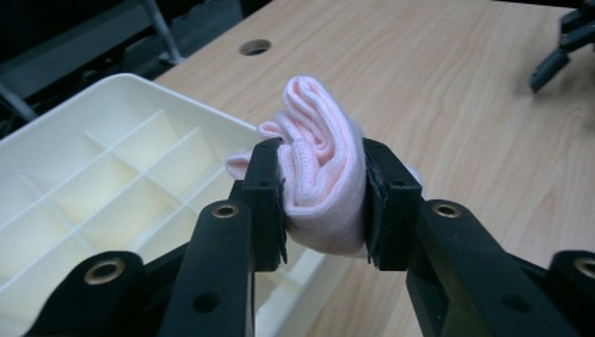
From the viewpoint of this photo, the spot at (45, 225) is 0.25 m away.
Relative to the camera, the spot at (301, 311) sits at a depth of 0.16 m.
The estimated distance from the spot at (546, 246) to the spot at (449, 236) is 0.21 m.
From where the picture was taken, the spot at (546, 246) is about 0.22 m away.
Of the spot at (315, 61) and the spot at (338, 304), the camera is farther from the spot at (315, 61).
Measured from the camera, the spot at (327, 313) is 0.21 m away.
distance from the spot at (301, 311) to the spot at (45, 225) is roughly 0.24 m
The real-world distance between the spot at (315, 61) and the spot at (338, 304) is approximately 0.32 m.
